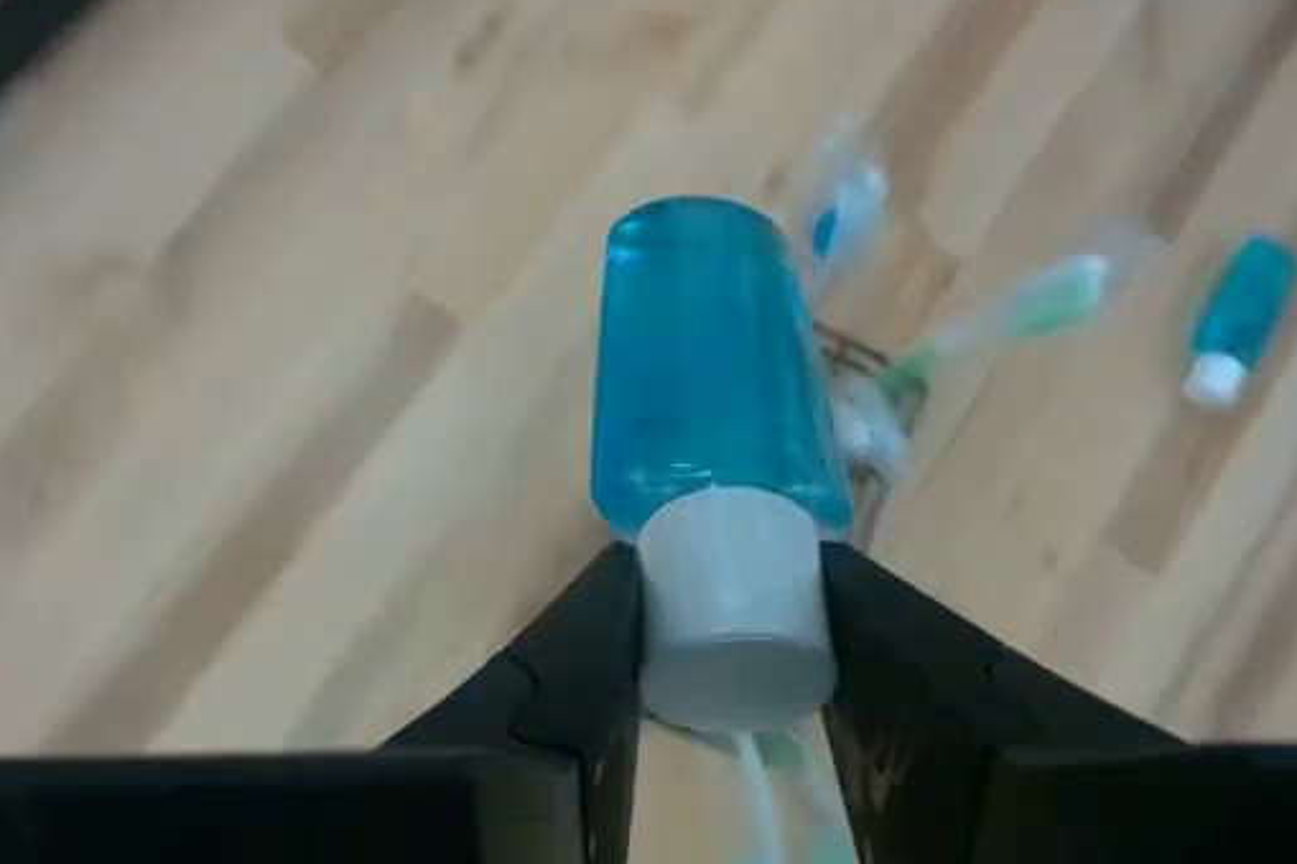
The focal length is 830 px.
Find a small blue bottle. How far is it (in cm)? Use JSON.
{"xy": [1247, 304], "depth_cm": 41.8}
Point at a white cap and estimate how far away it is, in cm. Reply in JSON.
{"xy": [737, 674], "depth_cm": 8.9}
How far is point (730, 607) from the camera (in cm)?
8.7
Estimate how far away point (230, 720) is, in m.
0.360
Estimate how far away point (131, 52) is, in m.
0.372
